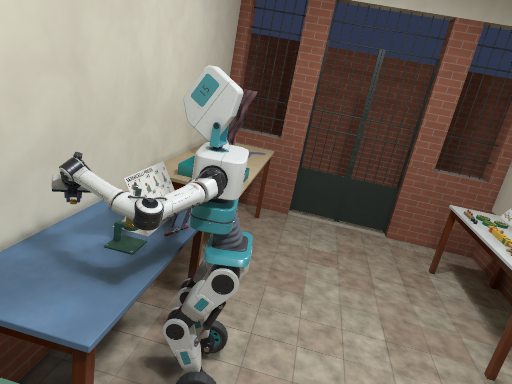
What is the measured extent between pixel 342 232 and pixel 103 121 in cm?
310.1

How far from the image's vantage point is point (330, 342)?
2.428m

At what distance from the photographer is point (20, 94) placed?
1.391m

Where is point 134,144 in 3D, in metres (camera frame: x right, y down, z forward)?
(-0.781, -0.305, 2.364)

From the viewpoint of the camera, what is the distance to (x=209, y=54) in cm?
338.1

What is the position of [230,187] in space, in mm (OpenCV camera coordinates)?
(-102, -18, 1471)

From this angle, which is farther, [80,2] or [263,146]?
[263,146]

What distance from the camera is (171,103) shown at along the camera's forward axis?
9.154 ft

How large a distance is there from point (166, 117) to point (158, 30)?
634 millimetres

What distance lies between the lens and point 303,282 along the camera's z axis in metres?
3.088

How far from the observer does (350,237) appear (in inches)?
166.01

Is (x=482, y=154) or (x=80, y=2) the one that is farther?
(x=482, y=154)

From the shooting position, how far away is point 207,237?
355.9 centimetres

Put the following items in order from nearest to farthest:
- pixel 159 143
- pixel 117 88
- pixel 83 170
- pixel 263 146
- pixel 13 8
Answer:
pixel 83 170, pixel 13 8, pixel 117 88, pixel 159 143, pixel 263 146

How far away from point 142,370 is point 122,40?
5.768ft

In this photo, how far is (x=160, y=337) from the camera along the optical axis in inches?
86.34

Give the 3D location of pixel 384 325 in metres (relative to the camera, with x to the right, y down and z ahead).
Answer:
(0.950, 0.987, 2.717)

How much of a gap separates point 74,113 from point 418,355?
2540 millimetres

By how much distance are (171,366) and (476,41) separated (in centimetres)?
400.9

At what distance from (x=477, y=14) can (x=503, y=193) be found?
6.093 feet

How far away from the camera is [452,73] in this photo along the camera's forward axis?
380.9 centimetres

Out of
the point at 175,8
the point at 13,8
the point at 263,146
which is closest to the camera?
the point at 13,8

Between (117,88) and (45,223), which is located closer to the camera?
(45,223)
